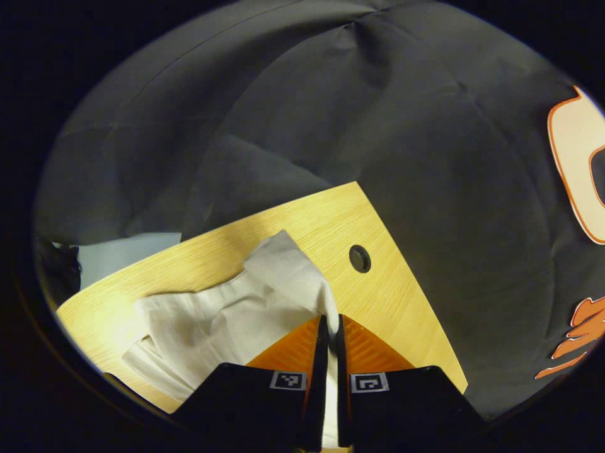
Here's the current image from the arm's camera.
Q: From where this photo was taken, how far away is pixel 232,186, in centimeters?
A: Approximately 47.0 cm
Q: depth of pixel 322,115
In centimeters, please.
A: Approximately 35.1 cm
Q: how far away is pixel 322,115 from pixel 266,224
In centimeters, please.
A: Approximately 27.4 cm
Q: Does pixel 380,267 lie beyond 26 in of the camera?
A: No
